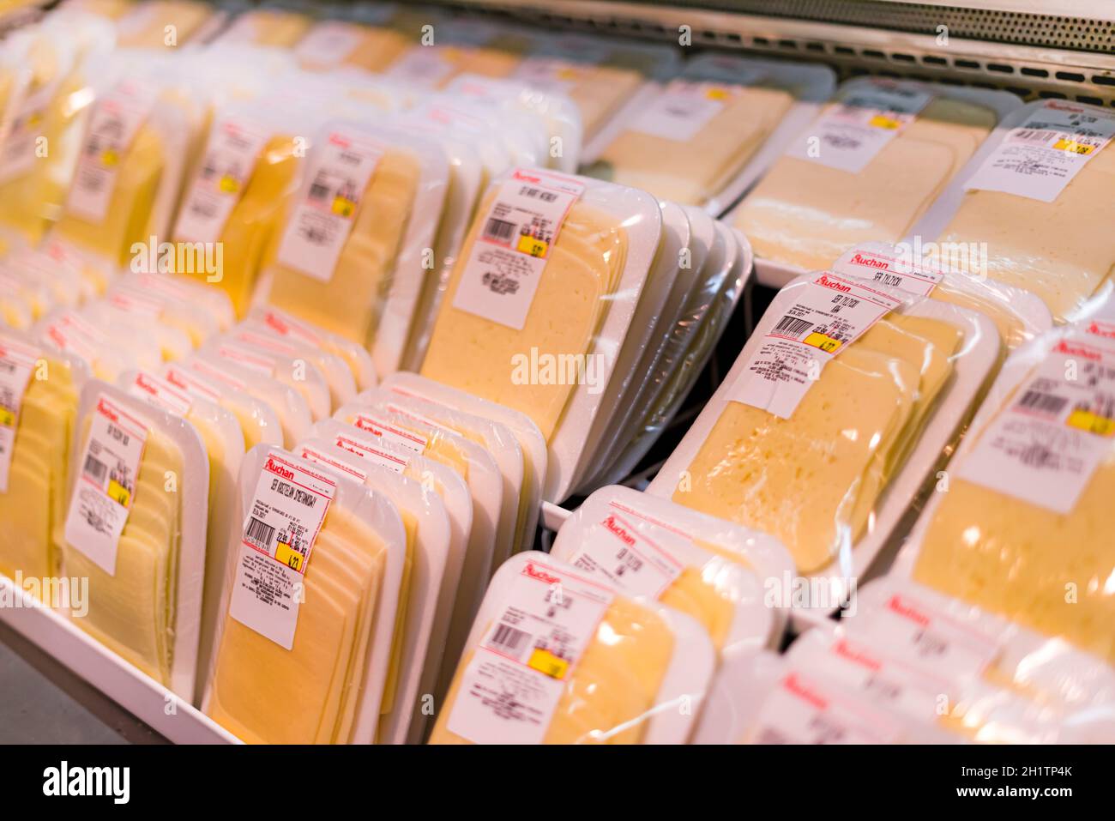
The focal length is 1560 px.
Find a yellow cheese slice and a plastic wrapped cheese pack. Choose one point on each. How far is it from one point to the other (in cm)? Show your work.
Yellow cheese slice: at (804, 456), depth ≈ 91.3 cm
Plastic wrapped cheese pack: at (833, 419), depth ≈ 91.1 cm
Gap in the image plane ≈ 2.7 cm
Depth gap = 91.3 − 91.1 = 0.2 cm
Distance = √(gap in the image plane² + depth gap²) = √(2.7² + 0.2²) = 2.7 cm
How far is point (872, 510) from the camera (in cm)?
89.6
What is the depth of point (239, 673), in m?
0.962
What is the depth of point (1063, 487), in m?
0.832
